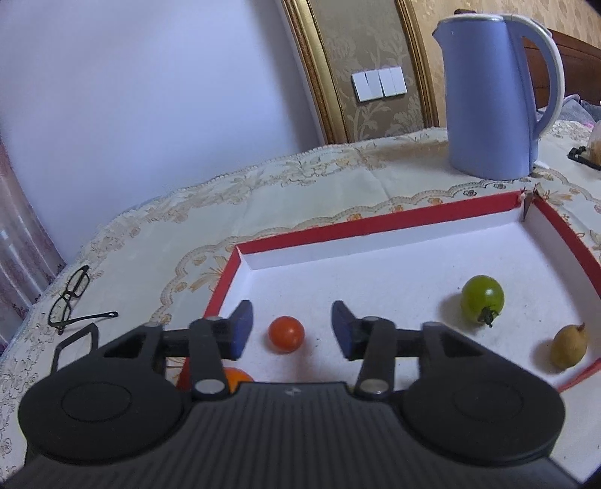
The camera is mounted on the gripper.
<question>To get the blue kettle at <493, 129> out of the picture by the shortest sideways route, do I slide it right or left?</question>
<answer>Right.</answer>
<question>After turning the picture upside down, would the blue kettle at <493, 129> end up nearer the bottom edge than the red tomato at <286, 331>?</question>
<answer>Yes.</answer>
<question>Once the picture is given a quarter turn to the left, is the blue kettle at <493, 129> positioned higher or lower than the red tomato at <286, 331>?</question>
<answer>Higher.</answer>
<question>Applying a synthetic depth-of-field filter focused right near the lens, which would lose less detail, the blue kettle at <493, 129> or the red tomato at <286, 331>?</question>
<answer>The red tomato.</answer>
